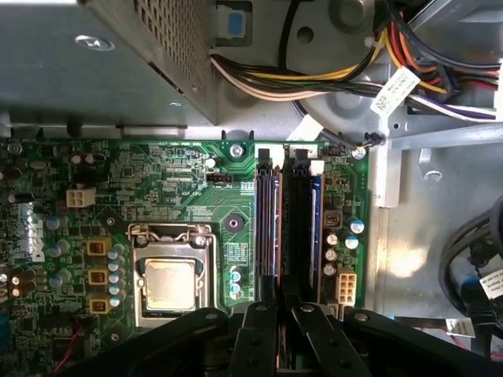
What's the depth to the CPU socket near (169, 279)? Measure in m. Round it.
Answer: 0.19 metres
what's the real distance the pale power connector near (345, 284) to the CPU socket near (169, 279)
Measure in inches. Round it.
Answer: 4 inches
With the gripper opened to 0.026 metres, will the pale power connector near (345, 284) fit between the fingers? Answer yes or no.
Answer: yes
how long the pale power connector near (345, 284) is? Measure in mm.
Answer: 20 millimetres
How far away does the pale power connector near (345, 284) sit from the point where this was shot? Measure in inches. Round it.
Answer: 7 inches
